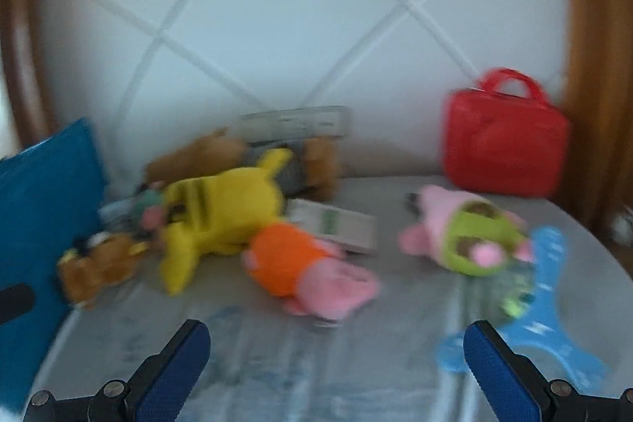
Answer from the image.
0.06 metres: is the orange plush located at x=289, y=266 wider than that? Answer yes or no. yes
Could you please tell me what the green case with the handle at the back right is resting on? The case with the handle at the back right is actually red, and it is resting on the same grey surface as the toys.
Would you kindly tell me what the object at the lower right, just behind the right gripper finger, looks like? It is a blue, three-armed object that looks like plastic.
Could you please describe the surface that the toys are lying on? The toys are lying on a greyish, flat surface with some faint streaks, in front of a pale wall or panel with diagonal lines.
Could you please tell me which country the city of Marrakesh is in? Marrakesh is in Morocco.
